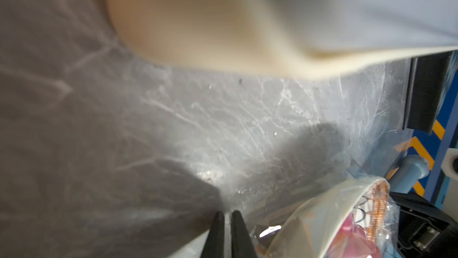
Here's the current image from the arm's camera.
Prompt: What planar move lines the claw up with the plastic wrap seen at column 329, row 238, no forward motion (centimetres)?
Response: 5.1 cm to the right; 0.6 cm down

